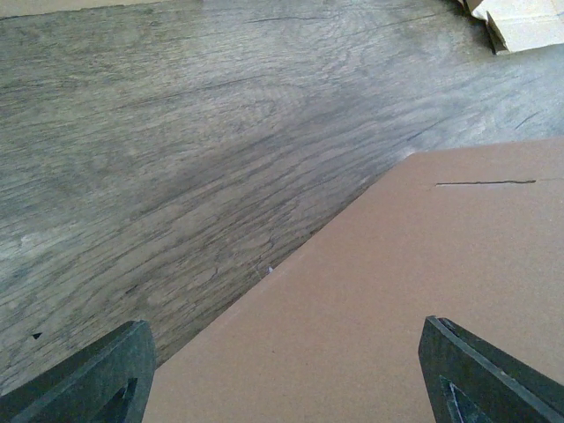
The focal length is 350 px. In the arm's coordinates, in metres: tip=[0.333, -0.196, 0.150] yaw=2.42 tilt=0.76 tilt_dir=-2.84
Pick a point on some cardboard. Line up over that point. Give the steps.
Cardboard: at (397, 291)
Where the gripper would land: (189, 309)
Gap right in the image: about 0.079 m
Gap up in the image: about 0.012 m
Image right, in the arm's axes = (cos(yaw), sin(yaw)) = (cos(2.42), sin(2.42)) = (-0.751, 0.661)
Image up, in the arm's axes = (-sin(yaw), cos(yaw)) = (-0.661, -0.751)
Move = gap right * image right + gap up * image up = 0.079 * (-0.751, 0.661) + 0.012 * (-0.661, -0.751) = (-0.067, 0.043) m
Goal = tip + move = (0.333, -0.196) + (-0.067, 0.043) = (0.266, -0.153) m
Length of the move = sqrt((-0.067)^2 + 0.043^2) = 0.080 m
Lined up already (within 0.02 m)? 0.080 >= 0.02, so no
